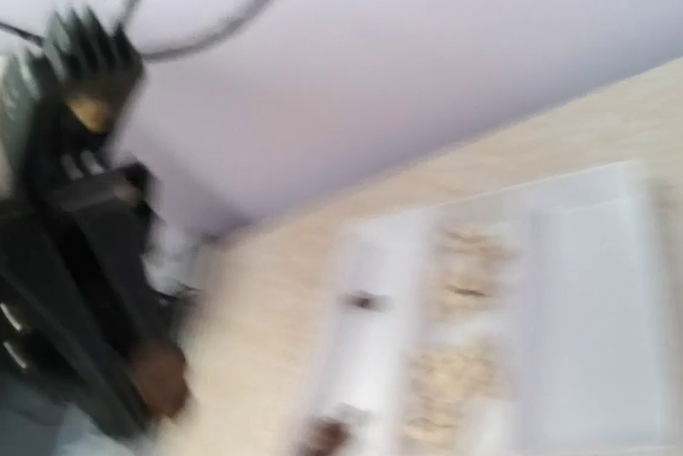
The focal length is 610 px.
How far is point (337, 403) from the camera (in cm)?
48.5
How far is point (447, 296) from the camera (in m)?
0.51
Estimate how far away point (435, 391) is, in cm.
44.0
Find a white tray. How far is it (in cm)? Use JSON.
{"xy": [587, 325], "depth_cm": 42.6}
